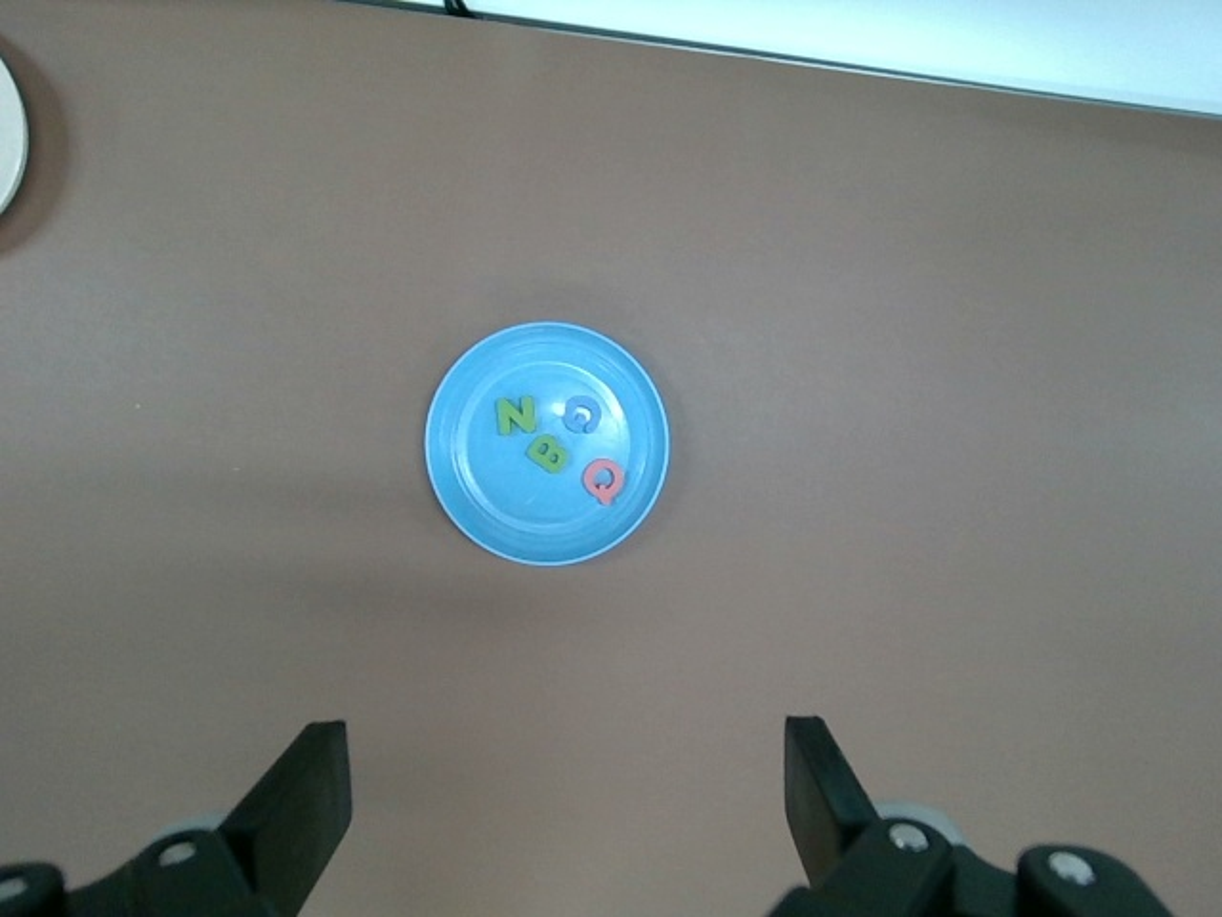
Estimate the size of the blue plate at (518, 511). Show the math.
True size ≈ 20.0 cm
Edge pixels: (424, 445), (669, 445)
Size in pixels = 669 − 424 = 245 px
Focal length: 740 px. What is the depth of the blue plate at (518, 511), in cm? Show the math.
Depth = focal length × true size ÷ size in pixels = 740 × 20.0 ÷ 245 = 60.4 cm
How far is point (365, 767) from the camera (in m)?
0.63
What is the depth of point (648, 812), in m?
0.64
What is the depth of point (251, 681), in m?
0.62
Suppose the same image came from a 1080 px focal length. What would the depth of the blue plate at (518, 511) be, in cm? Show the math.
Depth = focal length × true size ÷ size in pixels = 1080 × 20.0 ÷ 245 = 88.2 cm
